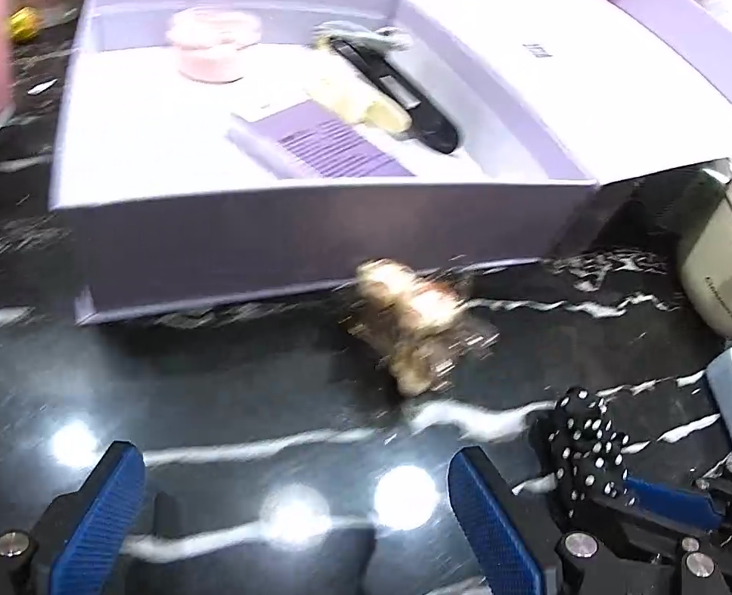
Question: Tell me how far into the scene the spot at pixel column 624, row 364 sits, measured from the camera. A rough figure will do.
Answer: 22 centimetres

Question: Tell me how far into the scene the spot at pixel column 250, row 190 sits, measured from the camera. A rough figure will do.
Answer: 13 centimetres

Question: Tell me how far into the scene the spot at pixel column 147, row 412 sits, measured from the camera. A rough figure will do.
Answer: 14 centimetres

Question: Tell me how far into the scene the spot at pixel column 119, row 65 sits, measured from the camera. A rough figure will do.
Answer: 24 centimetres

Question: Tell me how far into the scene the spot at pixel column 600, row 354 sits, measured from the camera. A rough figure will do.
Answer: 22 centimetres

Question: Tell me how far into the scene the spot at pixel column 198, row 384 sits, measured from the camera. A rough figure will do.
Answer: 15 centimetres

